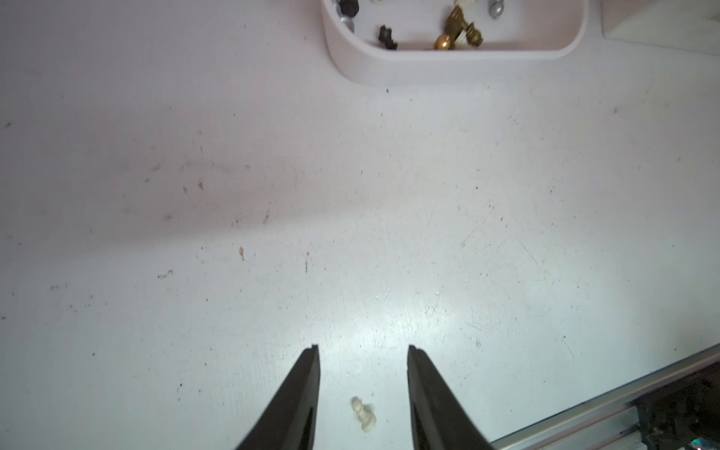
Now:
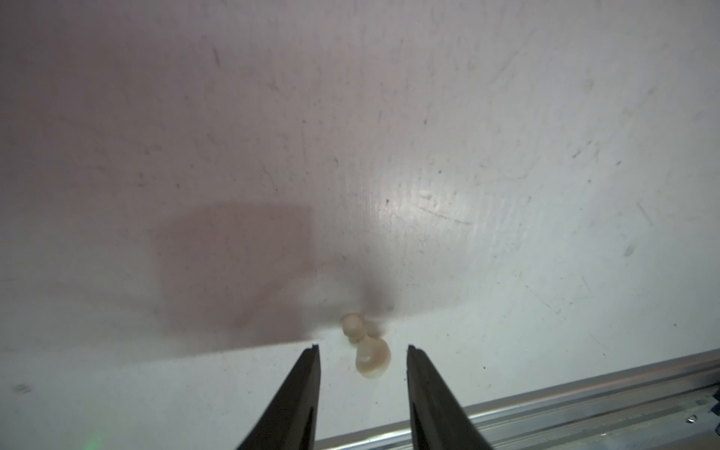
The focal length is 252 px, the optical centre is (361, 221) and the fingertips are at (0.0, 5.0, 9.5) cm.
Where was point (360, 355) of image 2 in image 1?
[362, 420]
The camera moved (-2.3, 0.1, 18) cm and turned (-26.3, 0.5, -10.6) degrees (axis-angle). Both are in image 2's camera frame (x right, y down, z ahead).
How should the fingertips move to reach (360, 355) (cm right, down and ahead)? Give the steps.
In image 1: (362, 420)
Lens distortion: small, but non-square pixels can throw off triangulation
Depth ≈ 10.4 cm
Right of the camera ≈ 0.0 cm
Down from the camera ≈ 5.2 cm
From the fingertips = (right, down, depth) - fingertips = (0.0, 5.2, 10.4) - (0.0, 5.0, 9.5) = (0.0, 0.2, 0.9) cm
Would closing now pinch that exact spot? maybe
